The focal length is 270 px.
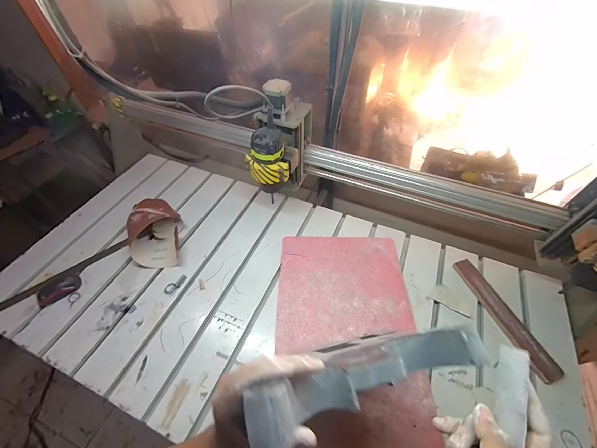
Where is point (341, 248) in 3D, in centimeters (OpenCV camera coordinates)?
(12.6, 7.1, 79.8)

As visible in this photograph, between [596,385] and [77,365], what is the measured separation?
2.01m

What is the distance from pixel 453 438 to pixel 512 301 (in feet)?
2.04

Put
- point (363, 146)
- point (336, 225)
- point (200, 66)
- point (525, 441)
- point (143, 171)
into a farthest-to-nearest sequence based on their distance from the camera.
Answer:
point (200, 66) > point (363, 146) > point (143, 171) > point (336, 225) > point (525, 441)

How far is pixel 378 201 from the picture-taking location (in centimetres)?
105.1

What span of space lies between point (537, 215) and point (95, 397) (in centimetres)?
178.3

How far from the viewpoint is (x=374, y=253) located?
77.4 centimetres

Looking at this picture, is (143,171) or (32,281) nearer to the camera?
(32,281)

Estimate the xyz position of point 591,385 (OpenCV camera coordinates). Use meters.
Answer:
(1.346, 0.744, 1.242)

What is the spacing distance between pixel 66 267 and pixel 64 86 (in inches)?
34.69

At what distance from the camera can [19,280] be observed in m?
0.76

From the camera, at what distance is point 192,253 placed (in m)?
0.80

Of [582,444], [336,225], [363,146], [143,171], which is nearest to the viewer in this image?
[582,444]

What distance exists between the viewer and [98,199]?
0.92m

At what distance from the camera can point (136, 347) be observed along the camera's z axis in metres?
0.64

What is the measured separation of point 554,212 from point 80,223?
1300mm

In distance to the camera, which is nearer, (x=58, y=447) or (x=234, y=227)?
(x=234, y=227)

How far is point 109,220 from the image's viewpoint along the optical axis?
0.88m

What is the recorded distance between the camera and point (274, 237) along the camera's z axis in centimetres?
83.1

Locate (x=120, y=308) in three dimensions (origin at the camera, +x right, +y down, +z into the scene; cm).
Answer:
(-45.5, 21.5, 69.1)

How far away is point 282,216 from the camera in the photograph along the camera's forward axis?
2.917ft

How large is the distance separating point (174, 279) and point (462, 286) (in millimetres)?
776

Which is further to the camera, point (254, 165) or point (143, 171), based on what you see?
point (143, 171)
